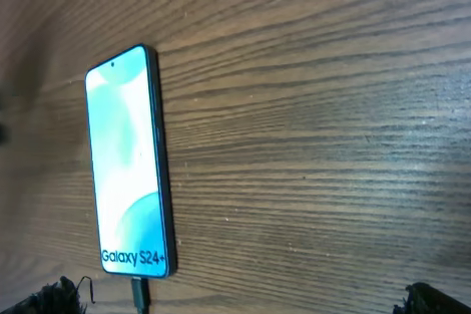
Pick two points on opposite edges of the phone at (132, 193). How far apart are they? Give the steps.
Actual size ≈ 15.5 cm
Edges: (119, 54), (140, 276)
Size in pixels = √((140 − 119)² + (276 − 54)²) = 223 px
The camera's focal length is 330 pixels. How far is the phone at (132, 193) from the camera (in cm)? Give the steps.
Depth = focal length × actual size / size in pixels = 330 × 15.5 / 223 = 22.9 cm
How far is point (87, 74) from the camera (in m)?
0.249
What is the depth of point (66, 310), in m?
0.084
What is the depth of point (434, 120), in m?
0.136
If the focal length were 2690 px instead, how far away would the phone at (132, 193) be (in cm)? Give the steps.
Depth = focal length × actual size / size in pixels = 2690 × 15.5 / 223 = 187.0 cm
